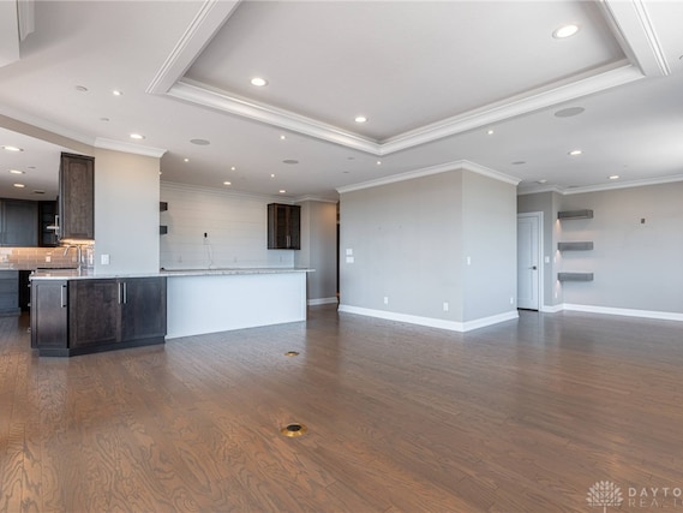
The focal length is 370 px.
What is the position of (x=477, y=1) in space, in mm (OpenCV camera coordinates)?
(854, -1605, 2330)

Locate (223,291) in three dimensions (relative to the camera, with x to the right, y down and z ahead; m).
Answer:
(-1.83, 0.54, 5.68)

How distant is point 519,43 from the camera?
9.15 feet

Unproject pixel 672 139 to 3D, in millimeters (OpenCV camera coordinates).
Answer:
(4303, -1513, 4839)

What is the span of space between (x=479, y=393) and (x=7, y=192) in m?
9.33

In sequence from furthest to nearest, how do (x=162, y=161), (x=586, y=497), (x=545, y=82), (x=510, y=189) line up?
(x=510, y=189)
(x=162, y=161)
(x=545, y=82)
(x=586, y=497)

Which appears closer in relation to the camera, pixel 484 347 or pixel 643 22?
pixel 643 22

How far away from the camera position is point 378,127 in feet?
15.1

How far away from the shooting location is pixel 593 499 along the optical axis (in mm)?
1841

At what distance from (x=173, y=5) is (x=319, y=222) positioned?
283 inches

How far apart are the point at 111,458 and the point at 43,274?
3.77 m

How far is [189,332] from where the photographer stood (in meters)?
5.33

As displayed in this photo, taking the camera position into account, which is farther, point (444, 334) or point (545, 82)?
point (444, 334)

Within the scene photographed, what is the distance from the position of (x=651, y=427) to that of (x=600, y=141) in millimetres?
3705

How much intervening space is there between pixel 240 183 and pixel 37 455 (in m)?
5.94

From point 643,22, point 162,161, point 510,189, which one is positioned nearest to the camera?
point 643,22

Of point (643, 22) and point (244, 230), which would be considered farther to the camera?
point (244, 230)

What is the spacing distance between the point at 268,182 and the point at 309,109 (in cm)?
351

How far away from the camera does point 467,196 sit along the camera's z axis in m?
5.93

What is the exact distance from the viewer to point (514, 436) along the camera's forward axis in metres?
2.47

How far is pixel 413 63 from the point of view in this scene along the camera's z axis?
3.03 m

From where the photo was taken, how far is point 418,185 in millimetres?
6486

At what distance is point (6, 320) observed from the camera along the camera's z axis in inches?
268
